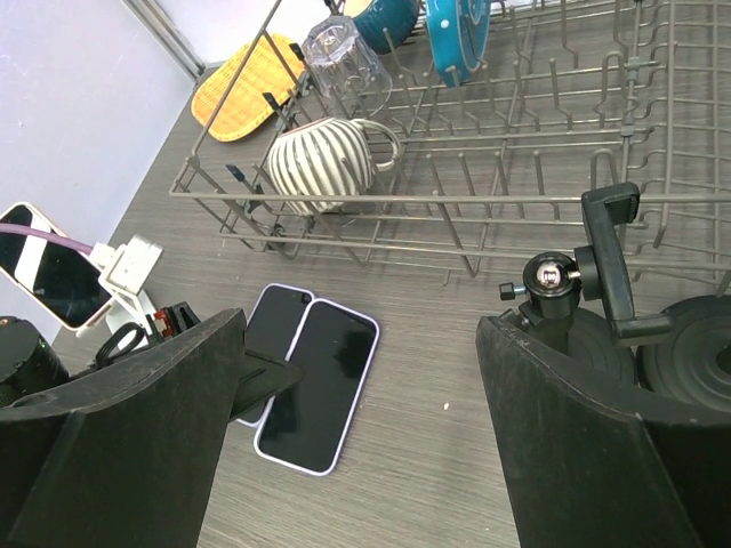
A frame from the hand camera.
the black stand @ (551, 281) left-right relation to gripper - Right
